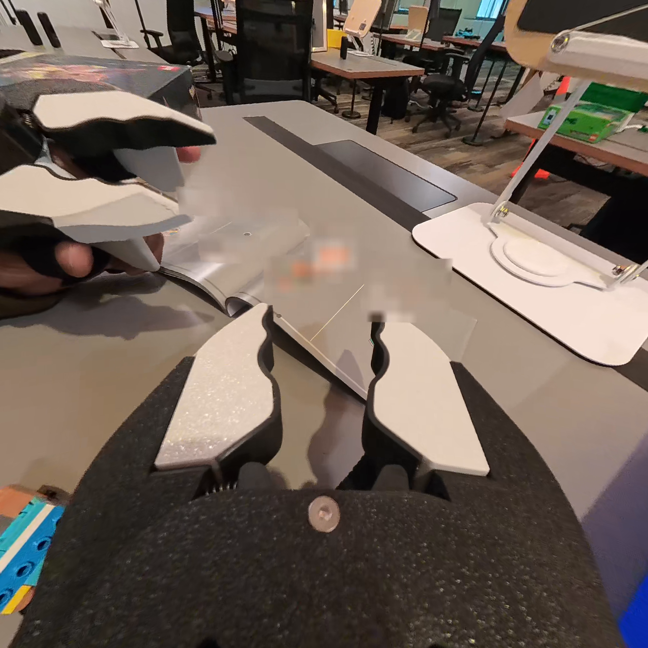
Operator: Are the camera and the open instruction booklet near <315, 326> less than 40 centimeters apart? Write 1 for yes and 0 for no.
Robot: 1
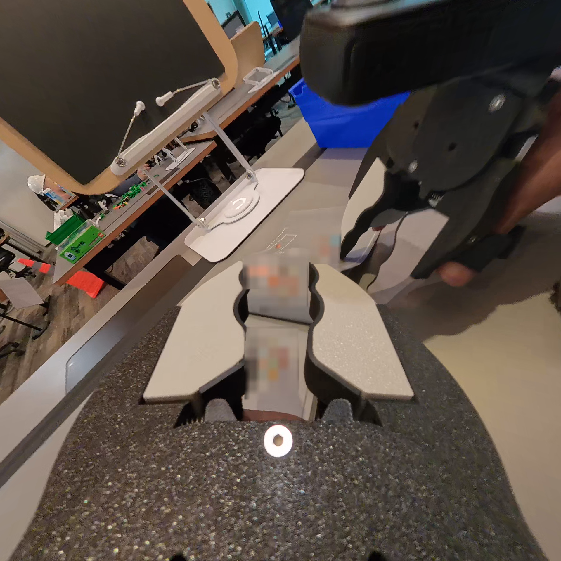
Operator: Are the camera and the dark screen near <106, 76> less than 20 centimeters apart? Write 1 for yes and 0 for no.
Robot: 0
